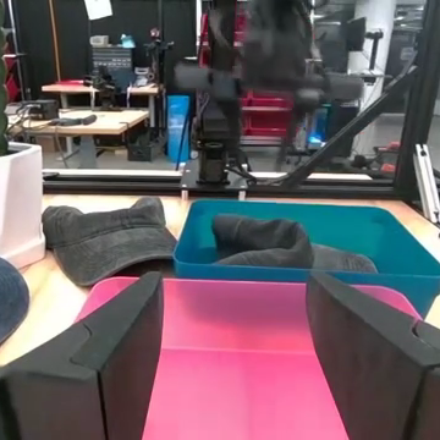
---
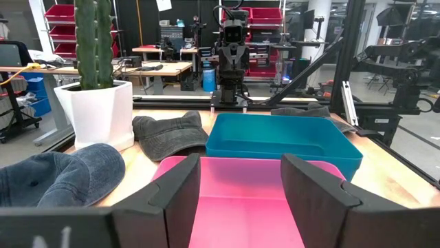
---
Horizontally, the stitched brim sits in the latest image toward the left.
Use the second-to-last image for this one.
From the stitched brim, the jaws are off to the right as seen in the photo.
